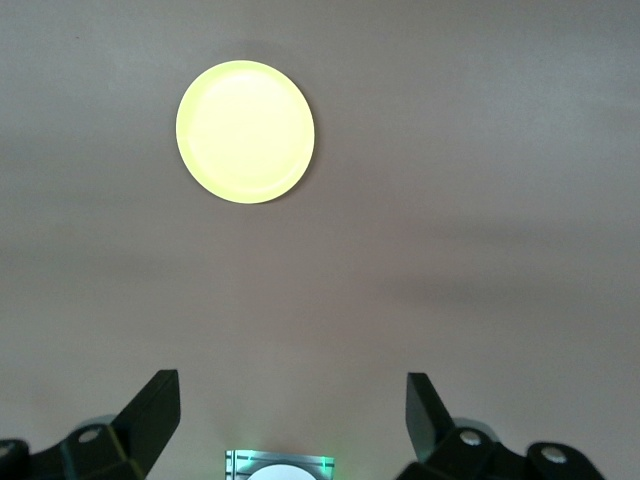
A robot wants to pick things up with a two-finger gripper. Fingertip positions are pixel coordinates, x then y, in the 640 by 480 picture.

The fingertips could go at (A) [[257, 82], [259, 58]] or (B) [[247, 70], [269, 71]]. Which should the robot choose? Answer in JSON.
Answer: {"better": "A", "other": "too_narrow"}

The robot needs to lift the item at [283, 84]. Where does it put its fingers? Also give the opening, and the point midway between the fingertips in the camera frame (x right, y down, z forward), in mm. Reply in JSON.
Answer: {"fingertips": [[253, 181], [256, 208]], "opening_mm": 39, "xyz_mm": [-96, -66, 551]}

